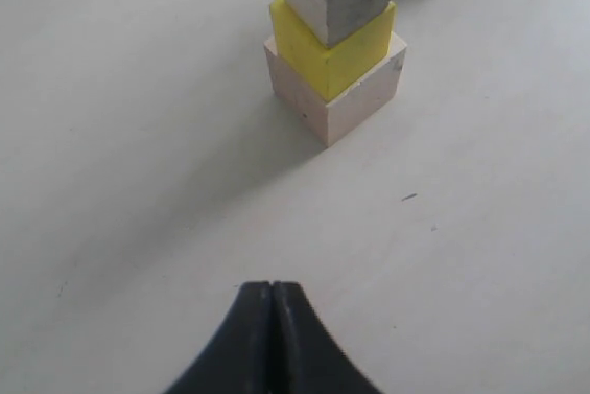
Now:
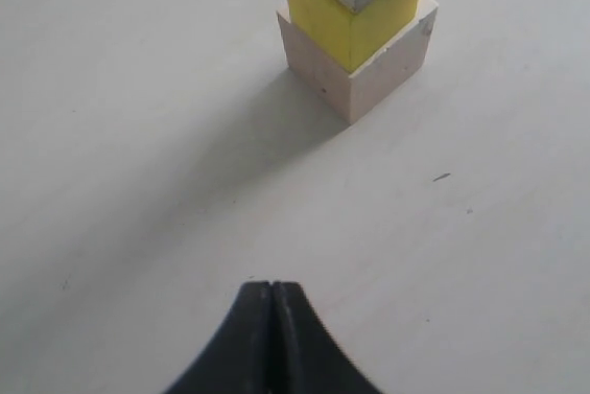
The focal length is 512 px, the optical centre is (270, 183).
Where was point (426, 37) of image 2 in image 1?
[397, 72]
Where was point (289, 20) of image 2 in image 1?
[275, 52]
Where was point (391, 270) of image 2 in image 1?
[362, 280]
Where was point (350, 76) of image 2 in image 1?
[327, 105]
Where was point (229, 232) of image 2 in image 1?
[215, 243]
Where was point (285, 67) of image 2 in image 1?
[271, 93]
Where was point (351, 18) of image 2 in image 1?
[326, 54]
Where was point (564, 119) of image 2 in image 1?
[518, 148]
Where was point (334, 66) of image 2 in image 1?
[314, 94]
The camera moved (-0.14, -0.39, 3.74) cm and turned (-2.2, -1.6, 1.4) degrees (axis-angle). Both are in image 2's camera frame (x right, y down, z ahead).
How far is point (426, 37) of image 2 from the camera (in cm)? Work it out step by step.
In image 1: (397, 72)
Lens distortion: small
Without the rotation = (397, 72) rotated by (2.2, 1.6, -1.4) degrees = (410, 47)
Disparity in x = 410 - 426 = -16 px
Pixels from centre = 410 - 270 = 140 px
Depth = (focal length * move right - pixels from centre * move ahead) / disparity = (512 * (-0.14) - 140 * 3.74) / (-16) = (-71.68 - 523.6) / (-16) = -595.28 / (-16) = 37.2 cm
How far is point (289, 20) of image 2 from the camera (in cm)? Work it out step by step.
In image 1: (275, 52)
Lens distortion: small
Without the rotation = (275, 52) rotated by (2.2, 1.6, -1.4) degrees = (286, 30)
Disparity in y = 30 - 20 = 10 px
Pixels from centre = 30 - 183 = -153 px
Depth = (focal length * move down - pixels from centre * move ahead) / disparity = (512 * (-0.39) - (-153) * 3.74) / 10 = (-199.68 - (-572.22)) / 10 = 372.54 / 10 = 37.3 cm
